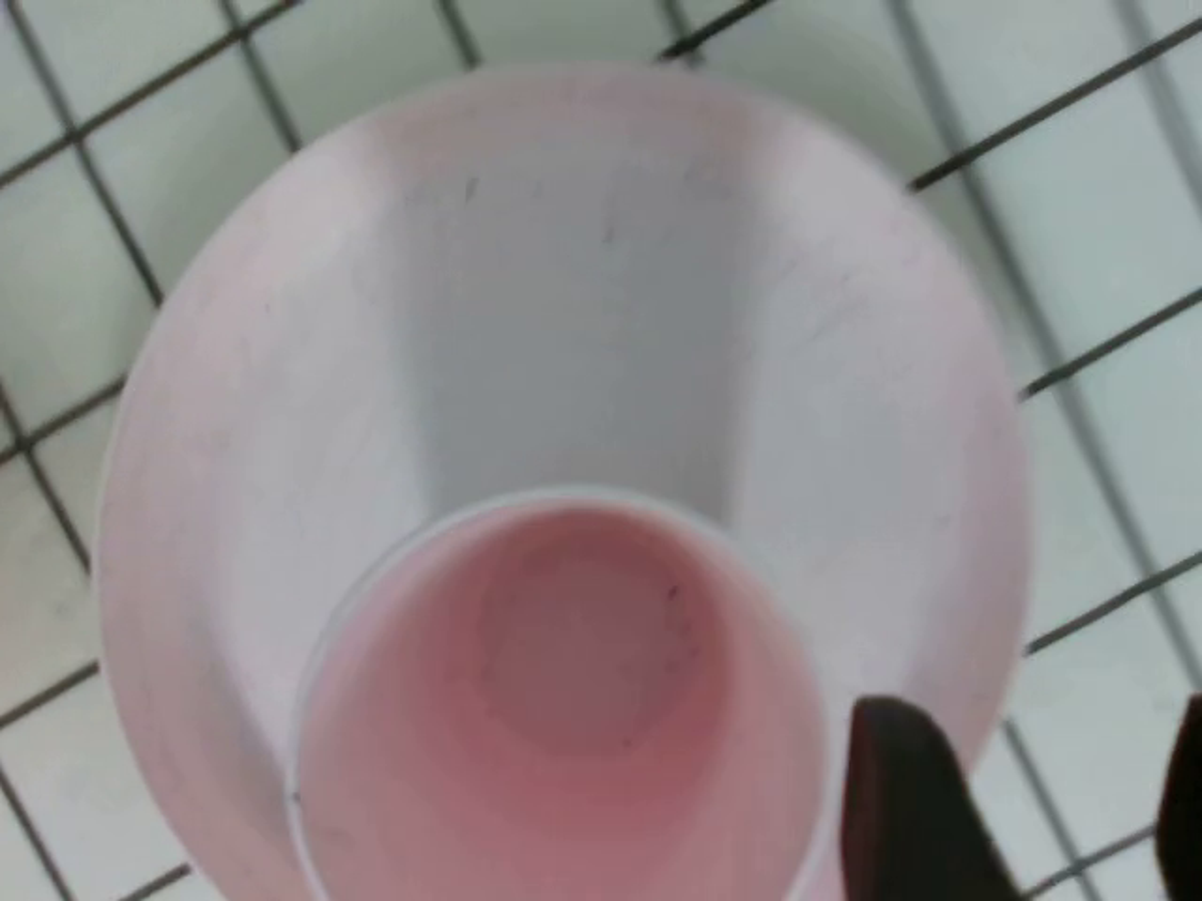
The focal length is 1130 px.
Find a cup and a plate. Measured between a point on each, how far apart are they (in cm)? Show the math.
Cup: at (566, 714), depth ≈ 27.5 cm
Plate: at (566, 282), depth ≈ 27.2 cm
Gap in the image plane ≈ 10.4 cm
Depth gap = 27.5 - 27.2 = 0.3 cm
Distance = √(gap in the image plane² + depth gap²) = √(10.4² + 0.3²) = 10.4 cm
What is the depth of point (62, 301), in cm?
28.4
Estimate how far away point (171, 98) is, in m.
0.277
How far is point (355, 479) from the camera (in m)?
0.280
